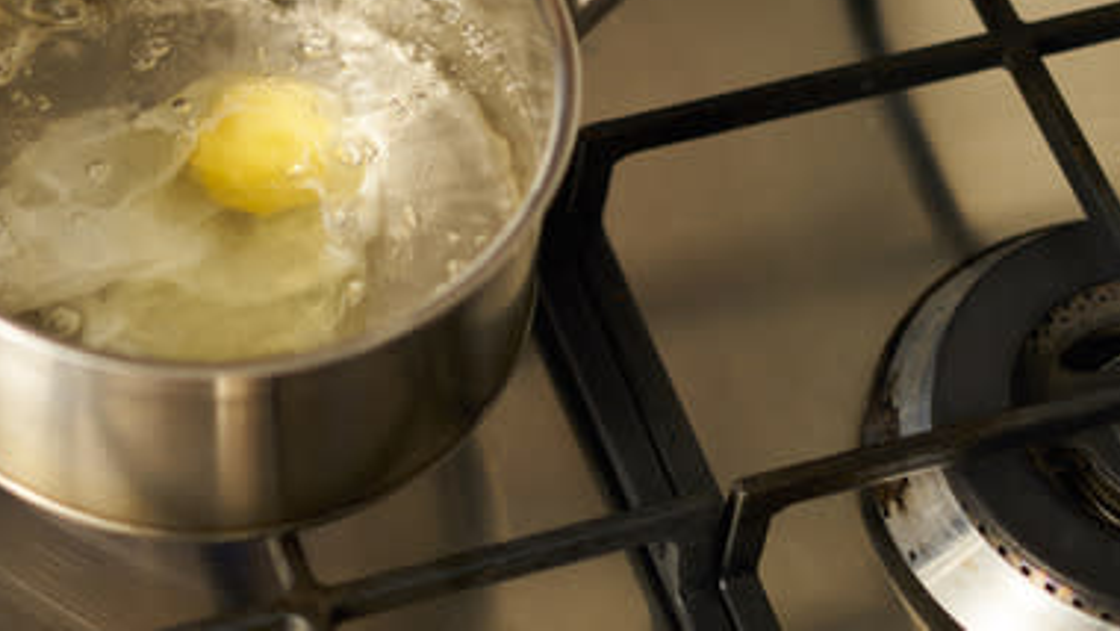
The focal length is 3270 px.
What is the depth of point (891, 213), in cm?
82.4
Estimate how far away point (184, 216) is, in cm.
74.7
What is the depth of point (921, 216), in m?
0.824
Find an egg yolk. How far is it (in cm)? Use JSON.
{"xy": [269, 145], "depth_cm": 75.6}
